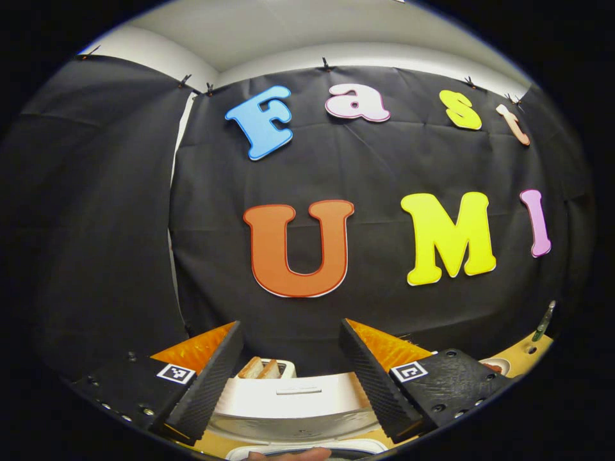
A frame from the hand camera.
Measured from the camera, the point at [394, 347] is 9cm away.
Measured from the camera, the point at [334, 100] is 55cm away.
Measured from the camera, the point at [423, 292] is 46cm away.
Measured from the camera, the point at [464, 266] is 45cm away.
